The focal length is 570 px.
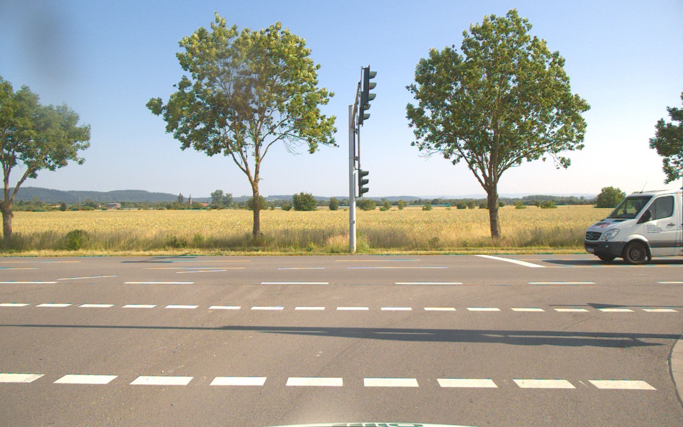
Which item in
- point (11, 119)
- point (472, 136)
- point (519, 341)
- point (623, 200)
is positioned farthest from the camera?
point (472, 136)

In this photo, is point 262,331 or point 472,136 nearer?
point 262,331

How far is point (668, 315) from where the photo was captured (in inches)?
338

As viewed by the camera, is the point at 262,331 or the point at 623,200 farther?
the point at 623,200

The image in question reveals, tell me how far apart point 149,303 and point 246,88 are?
2487 centimetres

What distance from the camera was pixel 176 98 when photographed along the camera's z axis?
33.5 m

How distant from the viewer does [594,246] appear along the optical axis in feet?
61.1

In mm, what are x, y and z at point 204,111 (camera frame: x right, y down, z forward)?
(-8894, -5834, 35654)

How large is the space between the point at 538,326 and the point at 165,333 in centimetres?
488

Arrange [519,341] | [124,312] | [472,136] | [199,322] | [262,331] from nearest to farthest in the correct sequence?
[519,341], [262,331], [199,322], [124,312], [472,136]

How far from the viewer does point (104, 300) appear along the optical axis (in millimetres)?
9781

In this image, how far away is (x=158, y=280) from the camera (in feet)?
44.8

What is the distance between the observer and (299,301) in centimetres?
993

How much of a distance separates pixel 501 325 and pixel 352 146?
17.8m

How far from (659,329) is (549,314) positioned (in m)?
1.51

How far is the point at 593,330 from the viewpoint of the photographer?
741 centimetres

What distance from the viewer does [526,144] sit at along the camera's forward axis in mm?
32684

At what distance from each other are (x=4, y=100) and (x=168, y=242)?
11.6m

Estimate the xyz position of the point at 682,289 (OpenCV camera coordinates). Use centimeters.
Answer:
(675, 152, 1155)

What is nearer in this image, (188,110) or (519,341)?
(519,341)

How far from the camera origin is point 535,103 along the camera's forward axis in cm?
3572

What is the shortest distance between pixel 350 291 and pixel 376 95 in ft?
30.6

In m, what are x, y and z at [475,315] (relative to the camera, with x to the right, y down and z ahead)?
(1.89, 1.48, 8.46)
